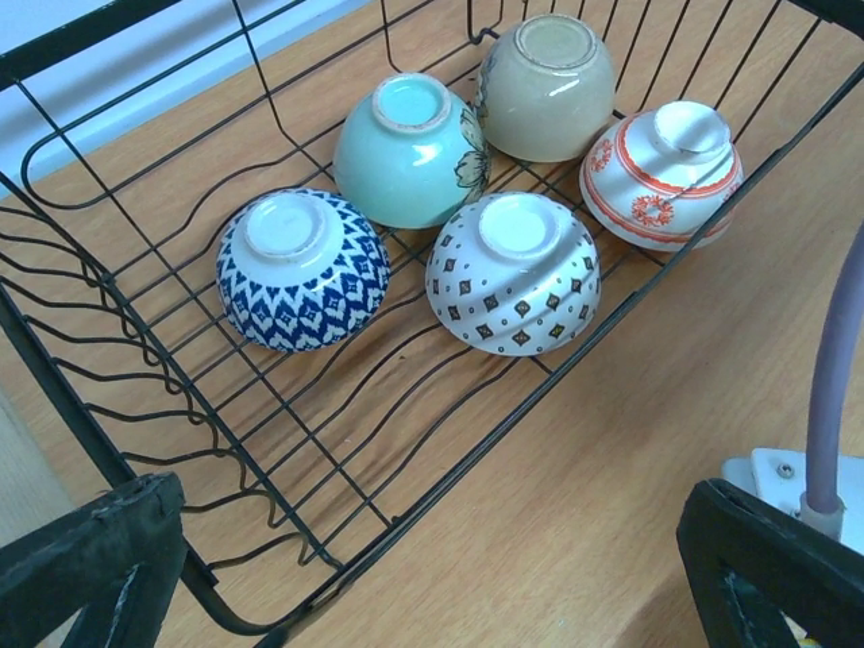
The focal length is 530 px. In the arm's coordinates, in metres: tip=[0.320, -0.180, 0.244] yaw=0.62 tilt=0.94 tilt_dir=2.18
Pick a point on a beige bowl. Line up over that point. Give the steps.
Beige bowl: pixel (544, 100)
Spot straight below the gripper: (427, 569)
Offset right in the picture ≈ 0.079 m
Offset up in the picture ≈ 0.296 m
Picture right, in the arm's axes = (cos(yaw), sin(yaw)) = (cos(0.62), sin(0.62)) = (0.814, 0.581)
Picture up, in the arm's axes = (-sin(yaw), cos(yaw)) = (-0.581, 0.814)
Move = offset right * picture right + offset up * picture up = 0.079 * (0.814, 0.581) + 0.296 * (-0.581, 0.814) = (-0.108, 0.287) m
Target = tip + move = (0.320, -0.180) + (-0.108, 0.287) = (0.212, 0.107) m
Distance to move = sqrt((-0.108)^2 + 0.287^2) = 0.307 m
Already lined up (within 0.02 m)? 0.307 >= 0.02, so no
